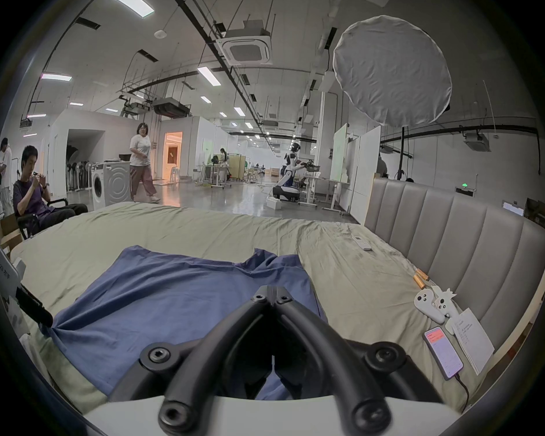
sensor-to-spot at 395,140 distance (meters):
6.4
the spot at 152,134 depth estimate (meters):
5.5
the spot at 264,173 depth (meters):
7.0
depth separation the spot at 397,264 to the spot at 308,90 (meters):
4.6
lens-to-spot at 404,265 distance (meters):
0.5
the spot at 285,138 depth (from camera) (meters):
6.8
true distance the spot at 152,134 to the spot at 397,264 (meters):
8.6
